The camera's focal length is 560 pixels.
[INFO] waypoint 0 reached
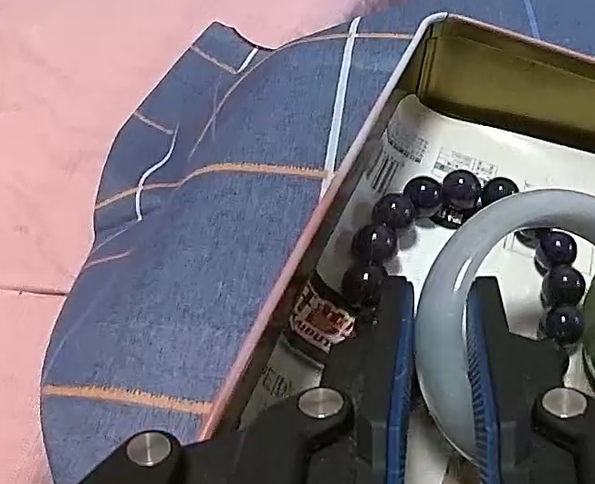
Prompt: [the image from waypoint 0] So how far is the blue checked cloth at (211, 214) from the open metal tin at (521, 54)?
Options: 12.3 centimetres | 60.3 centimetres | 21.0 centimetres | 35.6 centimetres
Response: 12.3 centimetres

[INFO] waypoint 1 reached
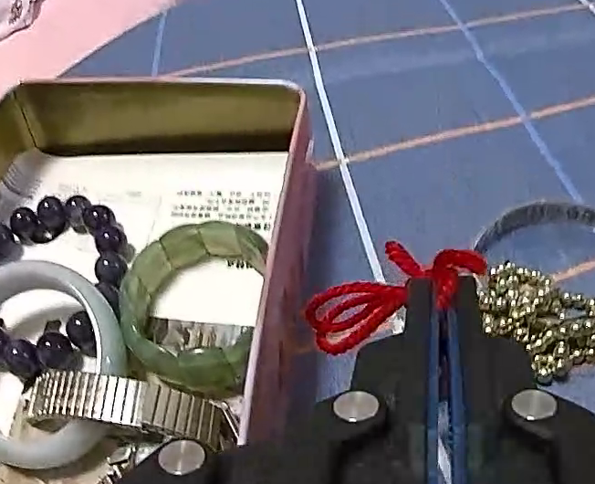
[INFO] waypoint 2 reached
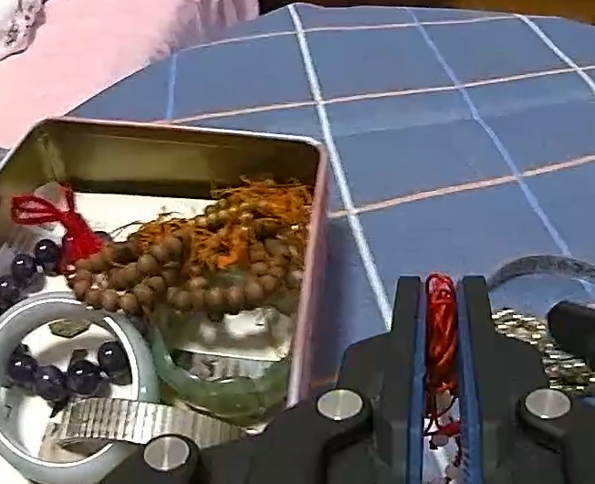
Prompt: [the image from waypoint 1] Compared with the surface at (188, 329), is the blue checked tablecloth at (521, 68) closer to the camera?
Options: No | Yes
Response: No

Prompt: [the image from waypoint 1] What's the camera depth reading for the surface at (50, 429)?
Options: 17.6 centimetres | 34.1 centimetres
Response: 17.6 centimetres

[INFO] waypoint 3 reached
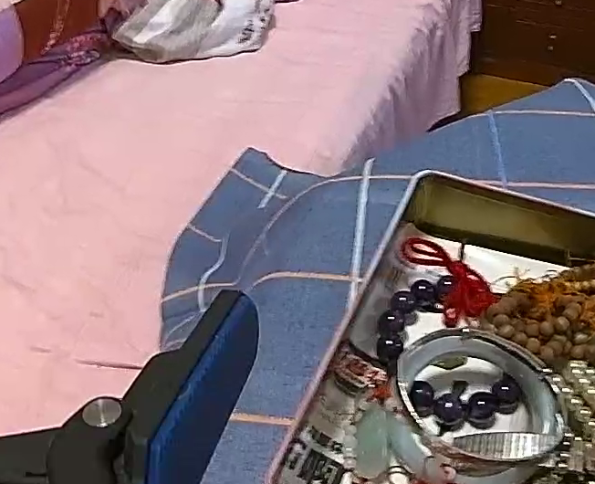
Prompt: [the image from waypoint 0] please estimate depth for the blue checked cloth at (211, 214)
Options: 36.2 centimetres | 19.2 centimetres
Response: 19.2 centimetres

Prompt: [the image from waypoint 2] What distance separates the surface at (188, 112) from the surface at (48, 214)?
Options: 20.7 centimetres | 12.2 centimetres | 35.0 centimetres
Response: 12.2 centimetres

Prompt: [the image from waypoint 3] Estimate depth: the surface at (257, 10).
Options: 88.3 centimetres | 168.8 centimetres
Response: 88.3 centimetres

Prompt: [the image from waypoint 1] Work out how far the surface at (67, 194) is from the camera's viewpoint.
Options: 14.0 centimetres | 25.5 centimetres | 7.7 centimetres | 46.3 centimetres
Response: 25.5 centimetres

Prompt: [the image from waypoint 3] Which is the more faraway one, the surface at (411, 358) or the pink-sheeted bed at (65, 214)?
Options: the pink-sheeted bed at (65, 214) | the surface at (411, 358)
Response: the pink-sheeted bed at (65, 214)

